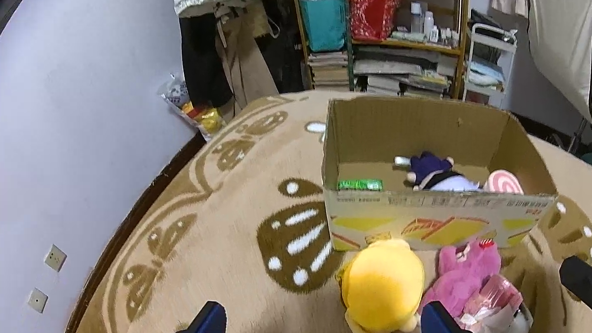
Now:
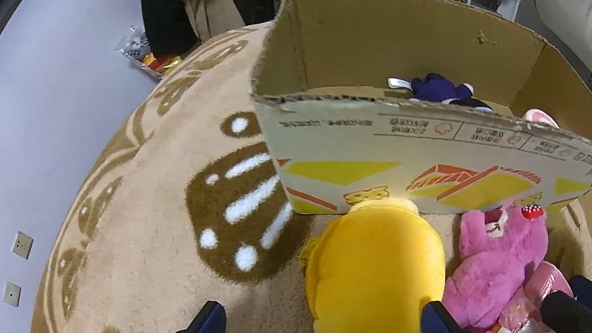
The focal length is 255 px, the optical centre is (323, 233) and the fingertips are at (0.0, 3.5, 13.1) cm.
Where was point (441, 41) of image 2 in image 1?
[431, 129]
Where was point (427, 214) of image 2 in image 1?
[418, 250]
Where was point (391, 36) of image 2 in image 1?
[396, 128]
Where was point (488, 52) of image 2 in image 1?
[465, 131]
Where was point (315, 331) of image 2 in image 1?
[346, 319]
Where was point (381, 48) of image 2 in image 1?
[390, 136]
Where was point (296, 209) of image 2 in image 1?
[334, 247]
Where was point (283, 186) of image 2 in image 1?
[330, 231]
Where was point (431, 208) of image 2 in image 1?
[419, 246]
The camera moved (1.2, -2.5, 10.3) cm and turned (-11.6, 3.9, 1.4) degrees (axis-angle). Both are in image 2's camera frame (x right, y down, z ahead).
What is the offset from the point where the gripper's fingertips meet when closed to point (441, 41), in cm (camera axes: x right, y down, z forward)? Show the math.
In image 1: (431, 129)
Lens distortion: too large to triangulate
Depth by eye ≈ 15.7 cm
Right of the camera ≈ 10.2 cm
Down from the camera ≈ -16.7 cm
Offset = (right, down, depth) - fingertips = (10.2, -16.7, 15.7) - (0.0, 3.5, 13.1) = (10.2, -20.2, 2.6) cm
Between the fingers? no
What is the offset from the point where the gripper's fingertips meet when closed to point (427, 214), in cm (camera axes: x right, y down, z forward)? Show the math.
In image 1: (418, 250)
Lens distortion: small
With the camera's turn undone = (418, 250) rotated by (11.6, -3.9, -1.4) degrees = (399, 196)
Disparity in x = 399 - 427 = -28 px
Pixels from centre = 399 - 323 = 76 px
Depth = (focal length · move right - pixels from centre · move ahead) / disparity = (255 · 1.2 - 76 · 10.3) / (-28) = (306 - 782.8) / (-28) = -476.8 / (-28) = 17.0 cm
Right of the camera ≈ 7.3 cm
Down from the camera ≈ -1.3 cm
Offset = (right, down, depth) - fingertips = (7.3, -1.3, 17.0) - (0.0, 3.5, 13.1) = (7.3, -4.8, 3.9) cm
Between the fingers? no
